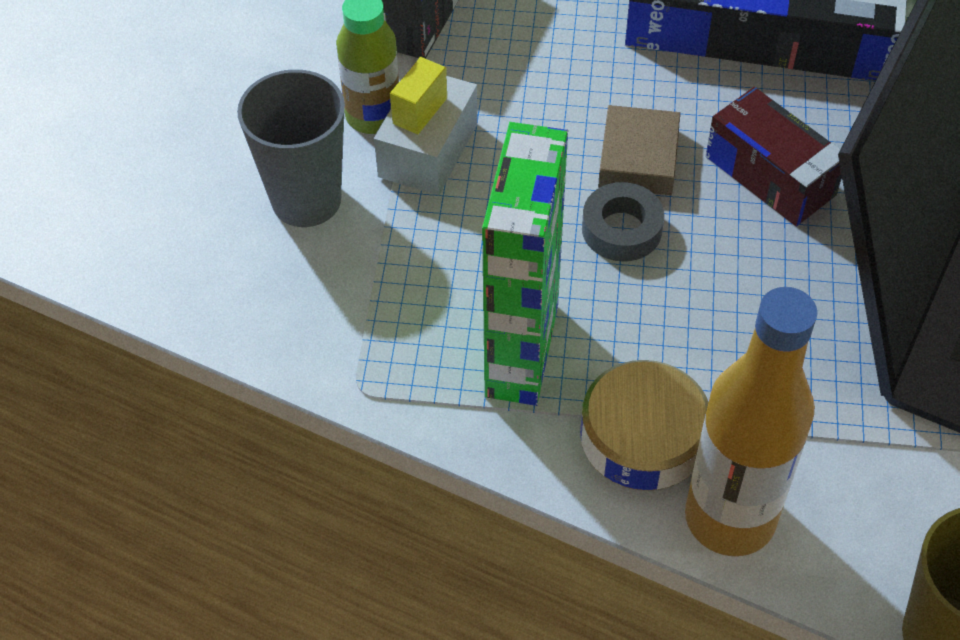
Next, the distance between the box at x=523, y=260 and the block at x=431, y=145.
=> Approximately 238 millimeters.
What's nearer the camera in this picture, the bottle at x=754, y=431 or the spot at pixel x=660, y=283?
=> The bottle at x=754, y=431.
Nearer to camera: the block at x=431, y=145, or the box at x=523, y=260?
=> The box.
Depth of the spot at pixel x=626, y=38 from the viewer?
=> Approximately 1193 millimeters.
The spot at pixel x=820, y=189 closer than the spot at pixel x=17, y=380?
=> Yes.
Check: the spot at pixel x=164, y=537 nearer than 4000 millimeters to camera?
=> Yes.
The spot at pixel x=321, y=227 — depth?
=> Approximately 1098 millimeters.
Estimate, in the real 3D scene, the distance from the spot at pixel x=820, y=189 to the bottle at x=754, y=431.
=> Approximately 313 millimeters.
